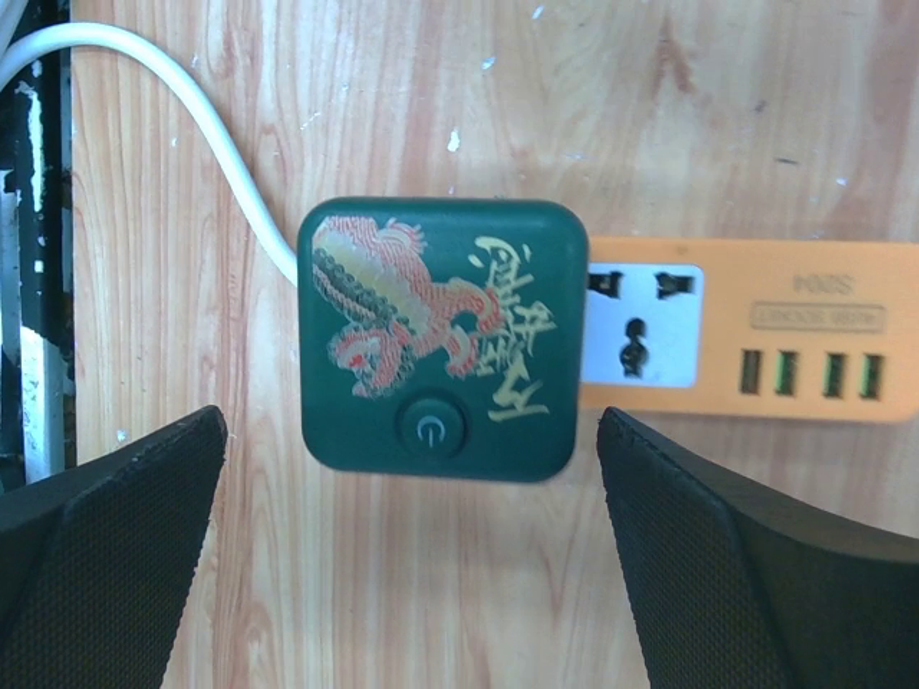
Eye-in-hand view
**If the dark green cube-shaped plug and the orange plastic power strip were packed in a box in reverse order from how the photo shows them, which side would the orange plastic power strip be on, right or left?**
Left

**For an arm entering from the right edge of the camera's view, which of the dark green cube-shaped plug or the orange plastic power strip is first in line?**
The orange plastic power strip

